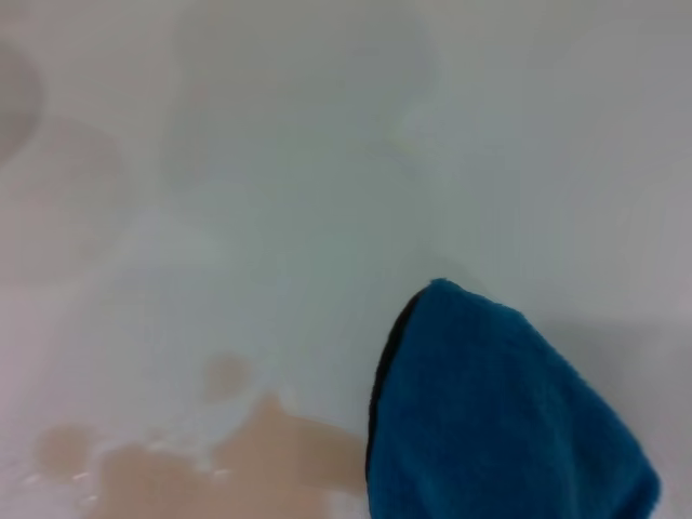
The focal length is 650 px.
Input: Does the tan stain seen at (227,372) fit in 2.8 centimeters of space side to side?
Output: yes
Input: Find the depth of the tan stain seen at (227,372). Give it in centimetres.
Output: 23.4 centimeters
